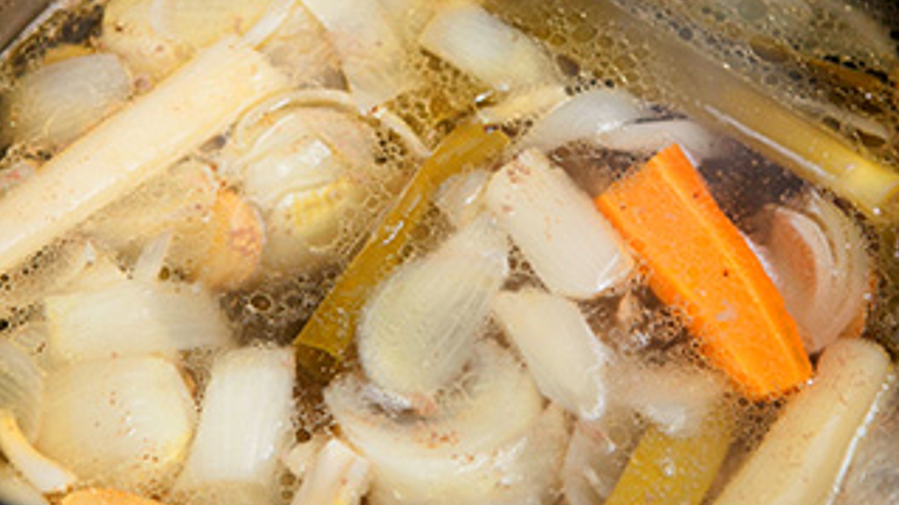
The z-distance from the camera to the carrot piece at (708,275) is 15.1 inches.
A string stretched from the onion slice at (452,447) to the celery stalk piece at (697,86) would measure 4.3 inches.
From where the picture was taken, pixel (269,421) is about 14.3 inches away.
